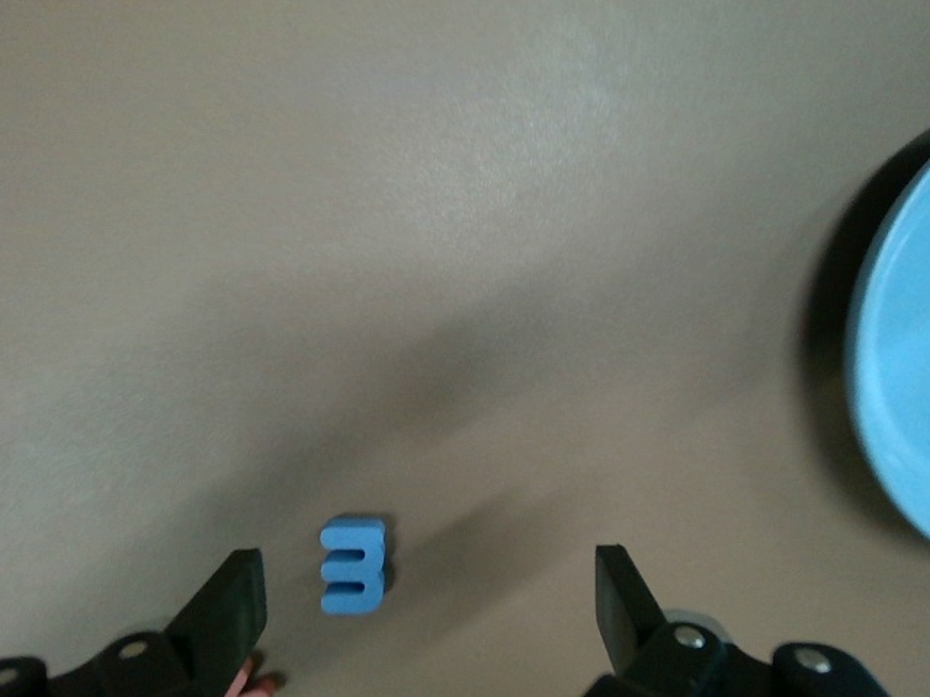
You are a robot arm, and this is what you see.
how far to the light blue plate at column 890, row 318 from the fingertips 20.1 cm.
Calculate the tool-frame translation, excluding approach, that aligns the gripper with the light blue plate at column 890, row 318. Right by 17.9 cm, up by 6.5 cm.
